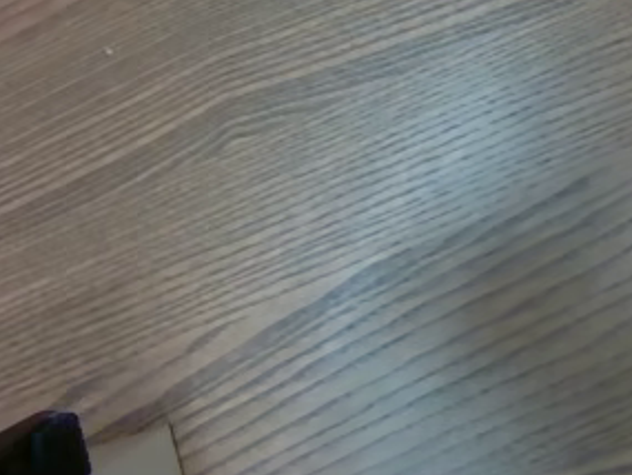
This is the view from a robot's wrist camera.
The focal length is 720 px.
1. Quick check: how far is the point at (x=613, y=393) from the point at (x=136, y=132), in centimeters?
26.2 centimeters
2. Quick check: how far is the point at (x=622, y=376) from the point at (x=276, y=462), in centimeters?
16.9 centimeters
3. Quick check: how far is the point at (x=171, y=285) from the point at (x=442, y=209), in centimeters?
13.8 centimeters
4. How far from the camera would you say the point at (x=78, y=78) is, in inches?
14.9 inches
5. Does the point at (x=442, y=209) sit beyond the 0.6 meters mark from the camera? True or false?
false
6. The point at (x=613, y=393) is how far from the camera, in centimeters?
32.0 centimeters
